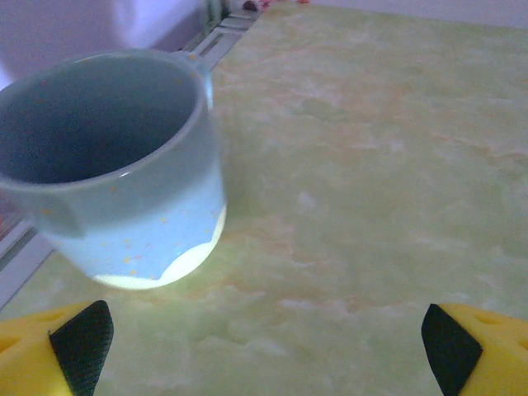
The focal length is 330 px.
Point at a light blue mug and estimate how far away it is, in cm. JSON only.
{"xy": [103, 185], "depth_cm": 10.3}
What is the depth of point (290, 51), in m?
0.34
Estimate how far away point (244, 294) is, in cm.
17.4
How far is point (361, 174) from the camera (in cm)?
22.6
